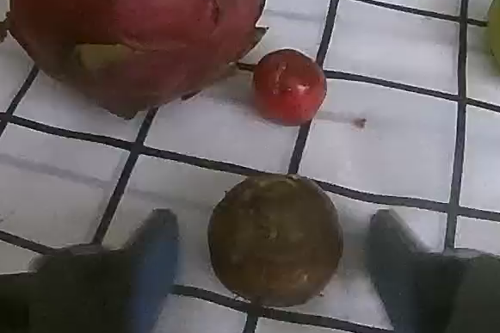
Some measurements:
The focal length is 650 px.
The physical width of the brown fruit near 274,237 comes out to 3.2 centimetres.
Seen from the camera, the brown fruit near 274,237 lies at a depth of 14.7 centimetres.
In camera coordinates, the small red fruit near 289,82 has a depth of 18.5 centimetres.
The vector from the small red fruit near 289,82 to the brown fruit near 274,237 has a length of 5.2 centimetres.
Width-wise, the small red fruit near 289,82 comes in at 2.1 centimetres.
